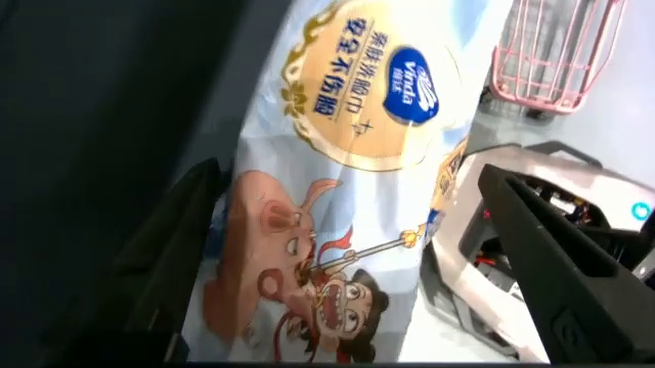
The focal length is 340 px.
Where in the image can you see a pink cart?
(558, 51)

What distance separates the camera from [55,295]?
0.21 m

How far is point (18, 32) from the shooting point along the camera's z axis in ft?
0.74
